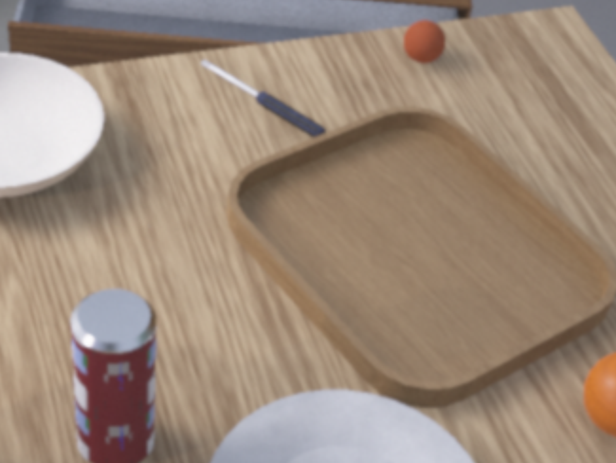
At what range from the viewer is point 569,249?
3.524 ft

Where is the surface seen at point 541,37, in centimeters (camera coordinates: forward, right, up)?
(129.2, 22.9, 19.0)

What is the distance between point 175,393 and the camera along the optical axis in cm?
92.8

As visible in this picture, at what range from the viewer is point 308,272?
3.363 ft

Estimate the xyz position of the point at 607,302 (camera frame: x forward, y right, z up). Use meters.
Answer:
(1.007, 0.233, -0.056)

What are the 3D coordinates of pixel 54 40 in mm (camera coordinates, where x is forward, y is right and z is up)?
(1934, -379, 283)

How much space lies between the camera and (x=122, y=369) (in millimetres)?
795

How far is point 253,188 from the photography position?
42.84 inches

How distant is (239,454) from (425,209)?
308mm

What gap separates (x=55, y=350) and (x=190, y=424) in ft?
0.392

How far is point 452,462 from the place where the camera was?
0.895 meters

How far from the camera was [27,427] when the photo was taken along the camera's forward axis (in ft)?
2.930

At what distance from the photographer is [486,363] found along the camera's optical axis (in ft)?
3.117

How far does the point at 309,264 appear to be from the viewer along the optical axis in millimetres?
1031
